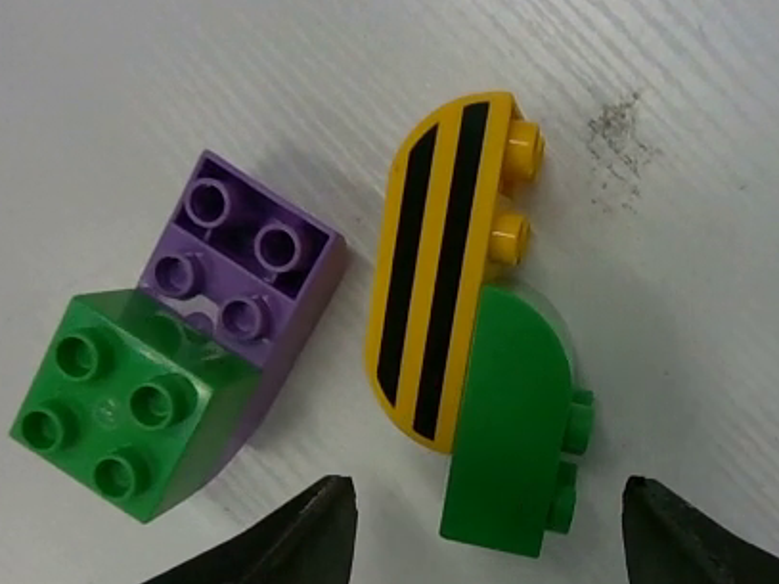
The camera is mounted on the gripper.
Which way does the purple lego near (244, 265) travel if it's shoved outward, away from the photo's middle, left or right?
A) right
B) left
B
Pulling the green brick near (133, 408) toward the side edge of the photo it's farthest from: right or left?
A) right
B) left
A
